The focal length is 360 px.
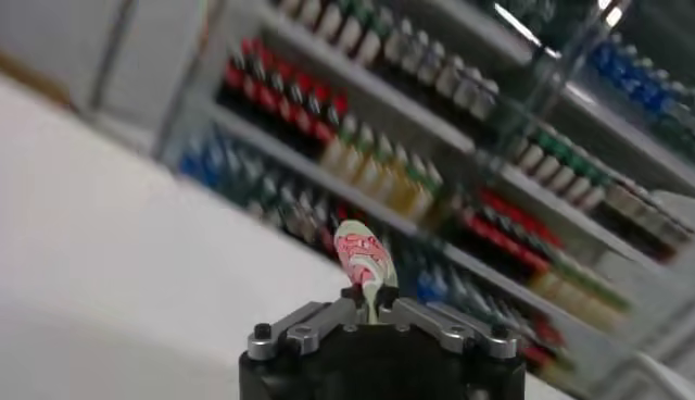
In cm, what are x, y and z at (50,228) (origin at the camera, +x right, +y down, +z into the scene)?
(-31.1, 2.6, 36.5)

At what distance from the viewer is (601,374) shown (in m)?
1.47

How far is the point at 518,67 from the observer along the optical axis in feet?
4.14

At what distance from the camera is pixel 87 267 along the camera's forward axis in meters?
0.35

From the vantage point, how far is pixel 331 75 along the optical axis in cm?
143.0

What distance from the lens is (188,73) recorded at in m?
1.08

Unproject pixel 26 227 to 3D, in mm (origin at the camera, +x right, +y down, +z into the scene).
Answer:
(-324, 24, 353)

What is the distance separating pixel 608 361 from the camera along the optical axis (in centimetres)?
148.4

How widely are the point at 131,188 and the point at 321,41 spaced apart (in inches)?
34.70

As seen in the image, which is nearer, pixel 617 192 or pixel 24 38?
pixel 617 192

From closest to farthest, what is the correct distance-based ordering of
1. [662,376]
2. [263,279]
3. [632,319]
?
[263,279] < [662,376] < [632,319]

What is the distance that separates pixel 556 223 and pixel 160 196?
1718mm

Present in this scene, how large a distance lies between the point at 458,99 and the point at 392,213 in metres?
0.46

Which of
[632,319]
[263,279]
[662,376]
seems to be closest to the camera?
[263,279]

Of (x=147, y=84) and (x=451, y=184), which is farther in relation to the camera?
(x=147, y=84)

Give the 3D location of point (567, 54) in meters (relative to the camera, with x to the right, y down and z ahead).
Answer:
(0.669, -0.458, 1.090)

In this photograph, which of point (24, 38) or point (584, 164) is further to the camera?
point (24, 38)

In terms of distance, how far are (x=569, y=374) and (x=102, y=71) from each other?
2.55 meters

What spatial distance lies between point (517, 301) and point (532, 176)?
0.66m

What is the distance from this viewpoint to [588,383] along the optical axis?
4.911 ft

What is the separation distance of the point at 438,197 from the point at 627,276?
1.02 metres

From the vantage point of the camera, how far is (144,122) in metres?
1.79

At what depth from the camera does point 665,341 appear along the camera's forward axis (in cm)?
219.3
